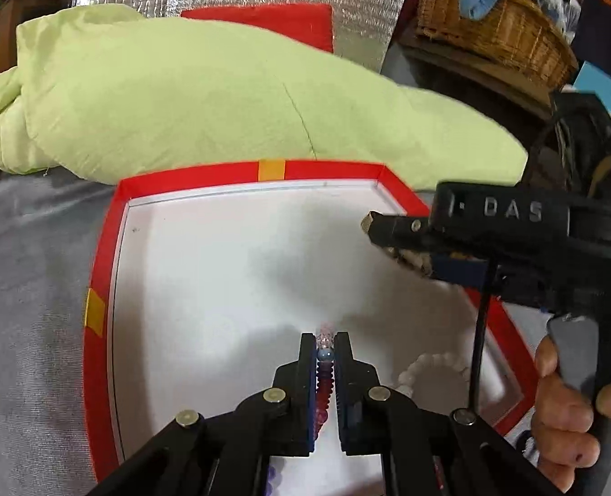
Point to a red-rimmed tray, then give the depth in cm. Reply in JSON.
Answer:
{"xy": [103, 276], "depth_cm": 14.6}

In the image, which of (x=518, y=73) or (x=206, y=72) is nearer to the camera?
(x=206, y=72)

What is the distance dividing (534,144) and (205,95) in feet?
2.96

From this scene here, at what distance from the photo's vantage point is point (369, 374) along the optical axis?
82 millimetres

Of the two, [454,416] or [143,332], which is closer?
[454,416]

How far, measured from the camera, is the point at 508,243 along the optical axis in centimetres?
7.4

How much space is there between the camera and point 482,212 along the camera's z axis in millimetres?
80

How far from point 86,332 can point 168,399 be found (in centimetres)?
5.8

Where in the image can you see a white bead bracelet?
(434, 361)

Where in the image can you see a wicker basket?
[496,27]

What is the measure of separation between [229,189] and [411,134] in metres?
0.20

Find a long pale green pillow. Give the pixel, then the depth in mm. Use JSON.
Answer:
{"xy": [229, 94], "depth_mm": 206}

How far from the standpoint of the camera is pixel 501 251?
78 mm

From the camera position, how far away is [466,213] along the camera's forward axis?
0.279 ft

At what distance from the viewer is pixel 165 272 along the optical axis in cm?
17.5

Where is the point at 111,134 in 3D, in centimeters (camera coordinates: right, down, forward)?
(-16.5, -9.9, 17.9)

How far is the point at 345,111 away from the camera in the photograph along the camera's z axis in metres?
0.25

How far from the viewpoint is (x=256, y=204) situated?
0.24m

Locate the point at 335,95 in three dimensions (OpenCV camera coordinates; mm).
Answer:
(27, -152, 244)

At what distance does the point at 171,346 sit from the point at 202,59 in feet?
0.74

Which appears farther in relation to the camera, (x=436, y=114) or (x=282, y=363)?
(x=436, y=114)
